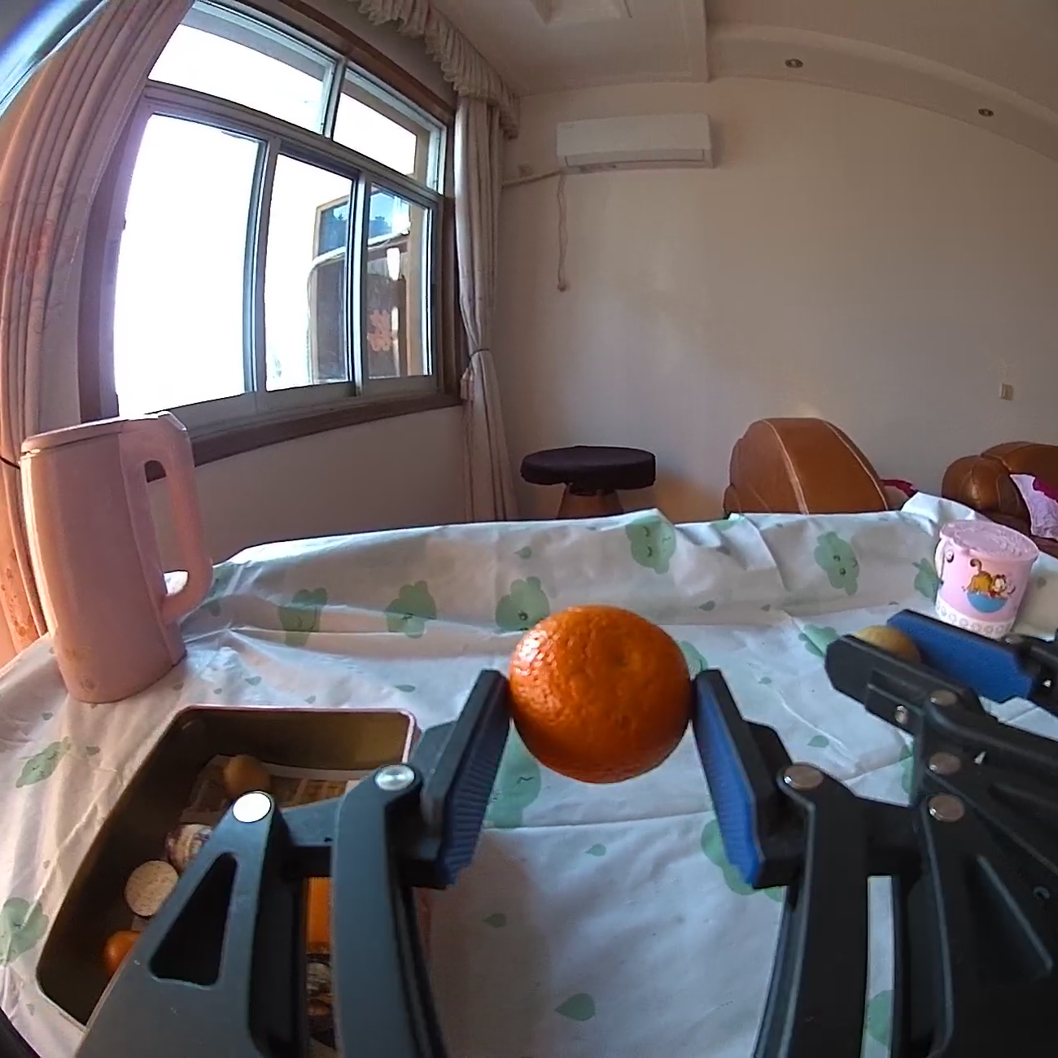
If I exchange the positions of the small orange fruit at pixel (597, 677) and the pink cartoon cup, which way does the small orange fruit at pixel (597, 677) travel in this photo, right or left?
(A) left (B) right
B
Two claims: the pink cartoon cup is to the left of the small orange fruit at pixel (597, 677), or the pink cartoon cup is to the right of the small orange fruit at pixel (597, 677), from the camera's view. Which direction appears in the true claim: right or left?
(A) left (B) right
B
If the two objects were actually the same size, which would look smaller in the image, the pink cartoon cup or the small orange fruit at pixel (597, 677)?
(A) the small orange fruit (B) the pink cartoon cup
B
